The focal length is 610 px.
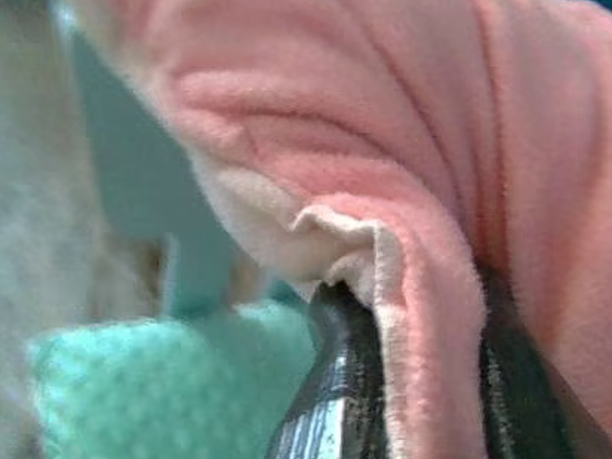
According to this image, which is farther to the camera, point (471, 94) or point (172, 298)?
point (172, 298)

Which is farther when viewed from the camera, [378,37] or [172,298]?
[172,298]

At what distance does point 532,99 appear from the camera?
0.354ft

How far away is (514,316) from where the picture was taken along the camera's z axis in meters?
0.072

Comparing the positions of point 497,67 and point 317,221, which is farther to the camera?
point 497,67

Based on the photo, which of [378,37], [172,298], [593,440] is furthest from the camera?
[172,298]

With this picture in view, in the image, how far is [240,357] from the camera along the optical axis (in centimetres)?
45.2

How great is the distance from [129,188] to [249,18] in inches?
11.17

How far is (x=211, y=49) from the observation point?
10.1 cm

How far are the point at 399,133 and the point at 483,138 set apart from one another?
0.061ft

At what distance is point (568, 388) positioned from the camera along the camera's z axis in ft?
0.209

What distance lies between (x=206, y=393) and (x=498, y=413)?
0.390 meters

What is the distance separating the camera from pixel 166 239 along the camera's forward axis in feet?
1.361

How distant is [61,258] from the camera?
33.11 inches

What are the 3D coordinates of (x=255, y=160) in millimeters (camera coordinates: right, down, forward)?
(-7, -10, 92)

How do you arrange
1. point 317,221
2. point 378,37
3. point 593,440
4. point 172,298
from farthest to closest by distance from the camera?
point 172,298
point 378,37
point 317,221
point 593,440

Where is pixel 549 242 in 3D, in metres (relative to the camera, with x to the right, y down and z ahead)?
(0.040, 0.002, 0.095)

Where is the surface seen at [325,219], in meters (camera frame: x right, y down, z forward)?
(0.003, -0.001, 0.080)

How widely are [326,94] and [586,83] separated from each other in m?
0.057

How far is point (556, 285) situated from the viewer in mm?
92

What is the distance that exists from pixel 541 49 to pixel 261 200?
6.6 centimetres

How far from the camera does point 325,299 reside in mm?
81

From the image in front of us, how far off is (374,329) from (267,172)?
33 millimetres
